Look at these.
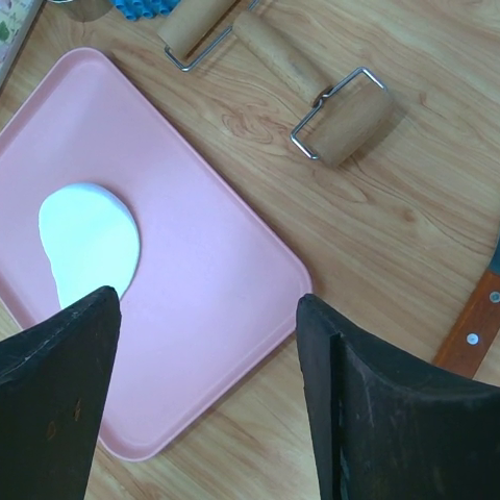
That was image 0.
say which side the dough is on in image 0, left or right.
Left.
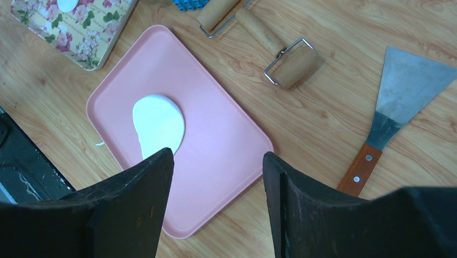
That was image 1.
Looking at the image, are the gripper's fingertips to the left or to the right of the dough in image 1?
Right.
